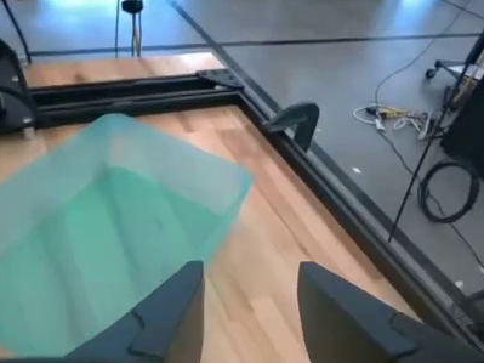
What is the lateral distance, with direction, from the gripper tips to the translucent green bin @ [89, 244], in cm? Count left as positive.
+14.2
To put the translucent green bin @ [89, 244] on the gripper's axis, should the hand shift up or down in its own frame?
down
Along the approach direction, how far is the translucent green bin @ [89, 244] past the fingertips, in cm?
26.2
